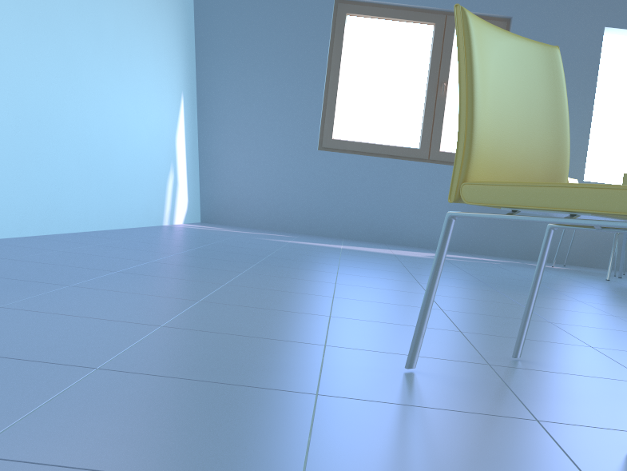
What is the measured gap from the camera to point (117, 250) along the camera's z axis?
9.76 feet

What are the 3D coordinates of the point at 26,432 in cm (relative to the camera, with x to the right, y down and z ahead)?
(-33, 23, 83)

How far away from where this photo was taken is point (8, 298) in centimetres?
165

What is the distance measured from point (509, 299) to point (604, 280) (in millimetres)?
2055

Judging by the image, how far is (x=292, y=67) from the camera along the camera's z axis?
591 cm

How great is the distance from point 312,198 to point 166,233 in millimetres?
1889

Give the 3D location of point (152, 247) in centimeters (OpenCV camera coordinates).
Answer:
(-74, 6, 329)

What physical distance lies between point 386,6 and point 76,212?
11.3ft

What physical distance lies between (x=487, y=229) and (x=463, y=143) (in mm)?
4763

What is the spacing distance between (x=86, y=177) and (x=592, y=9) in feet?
14.2

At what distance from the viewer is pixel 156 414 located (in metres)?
0.95

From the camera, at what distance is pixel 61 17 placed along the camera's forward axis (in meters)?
3.24

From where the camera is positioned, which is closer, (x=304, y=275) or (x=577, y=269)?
(x=304, y=275)

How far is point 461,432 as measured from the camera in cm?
101

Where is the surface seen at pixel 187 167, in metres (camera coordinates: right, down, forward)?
(-0.98, -0.53, 5.57)

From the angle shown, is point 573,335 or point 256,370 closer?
point 256,370

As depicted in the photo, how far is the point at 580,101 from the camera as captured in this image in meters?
5.81

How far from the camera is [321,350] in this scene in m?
1.46

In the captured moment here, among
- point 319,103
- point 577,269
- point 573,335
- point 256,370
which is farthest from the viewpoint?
point 319,103

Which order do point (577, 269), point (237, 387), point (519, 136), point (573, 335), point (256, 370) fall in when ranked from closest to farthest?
1. point (237, 387)
2. point (256, 370)
3. point (519, 136)
4. point (573, 335)
5. point (577, 269)

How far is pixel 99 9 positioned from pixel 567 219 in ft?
10.4

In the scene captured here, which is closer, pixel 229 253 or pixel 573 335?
pixel 573 335

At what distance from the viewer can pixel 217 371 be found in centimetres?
120
